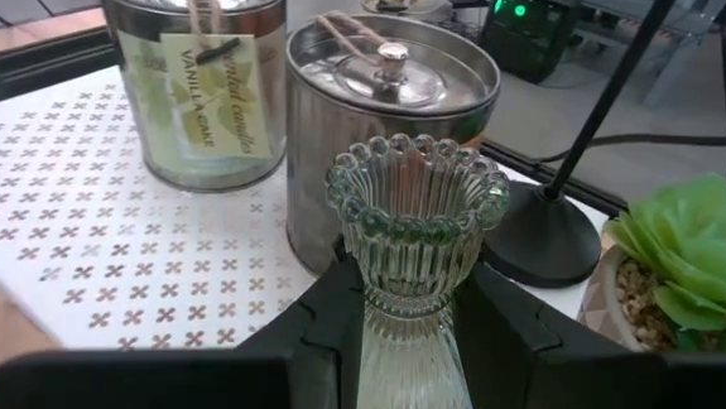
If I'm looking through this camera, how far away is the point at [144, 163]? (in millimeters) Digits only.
216
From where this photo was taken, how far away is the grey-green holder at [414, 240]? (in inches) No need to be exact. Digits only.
3
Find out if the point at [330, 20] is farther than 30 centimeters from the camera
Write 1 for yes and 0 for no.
0
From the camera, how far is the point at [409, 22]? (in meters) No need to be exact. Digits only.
0.16
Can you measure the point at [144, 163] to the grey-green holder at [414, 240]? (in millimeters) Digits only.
186
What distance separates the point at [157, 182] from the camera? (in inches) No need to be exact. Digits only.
8
